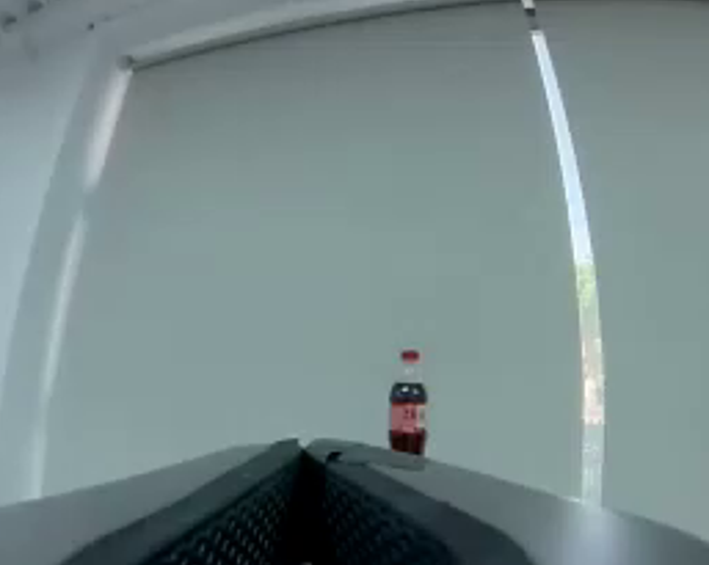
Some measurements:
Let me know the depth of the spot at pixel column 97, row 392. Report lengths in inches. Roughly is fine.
48 in.
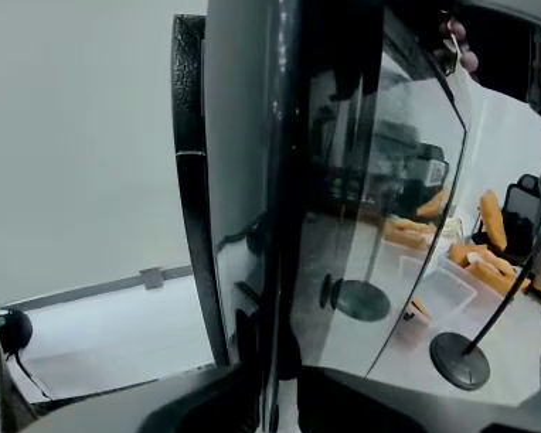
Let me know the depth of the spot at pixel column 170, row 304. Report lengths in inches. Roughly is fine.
29 in.
